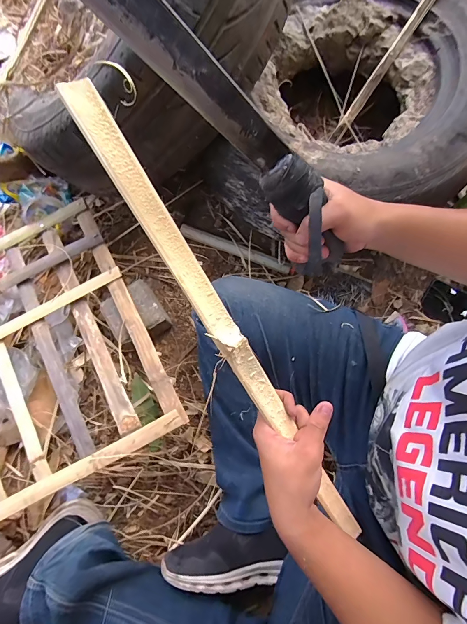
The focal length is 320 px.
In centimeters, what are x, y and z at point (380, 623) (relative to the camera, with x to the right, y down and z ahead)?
(13.3, 28.3, 27.5)

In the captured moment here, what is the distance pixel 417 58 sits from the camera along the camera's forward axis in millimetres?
649

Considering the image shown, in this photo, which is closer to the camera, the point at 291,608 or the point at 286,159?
the point at 286,159

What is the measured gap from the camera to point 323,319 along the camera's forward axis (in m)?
0.522

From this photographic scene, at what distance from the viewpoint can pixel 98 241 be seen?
26.34 inches

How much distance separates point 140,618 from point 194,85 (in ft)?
2.143

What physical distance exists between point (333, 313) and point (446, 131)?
0.357 meters

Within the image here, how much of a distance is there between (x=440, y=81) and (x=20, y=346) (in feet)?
3.240

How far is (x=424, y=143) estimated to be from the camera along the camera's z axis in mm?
538

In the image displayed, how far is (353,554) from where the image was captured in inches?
12.20

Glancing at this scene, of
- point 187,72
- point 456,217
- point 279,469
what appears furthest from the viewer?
point 456,217

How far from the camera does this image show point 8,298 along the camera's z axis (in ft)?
2.180

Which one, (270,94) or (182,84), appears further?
(270,94)

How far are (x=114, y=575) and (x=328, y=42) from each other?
1.053m

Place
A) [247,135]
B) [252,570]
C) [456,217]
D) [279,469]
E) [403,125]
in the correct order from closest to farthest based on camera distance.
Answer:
[247,135], [279,469], [456,217], [252,570], [403,125]

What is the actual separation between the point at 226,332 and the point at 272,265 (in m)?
0.407

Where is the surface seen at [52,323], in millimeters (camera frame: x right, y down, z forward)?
(-384, 28, 695)

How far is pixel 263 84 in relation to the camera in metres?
0.643

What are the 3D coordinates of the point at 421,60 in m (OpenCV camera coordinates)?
(0.370, -0.490, 0.645)

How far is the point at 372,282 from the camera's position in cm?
69.5

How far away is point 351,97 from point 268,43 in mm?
393

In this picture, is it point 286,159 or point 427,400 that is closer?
point 286,159

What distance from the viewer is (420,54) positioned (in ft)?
2.133
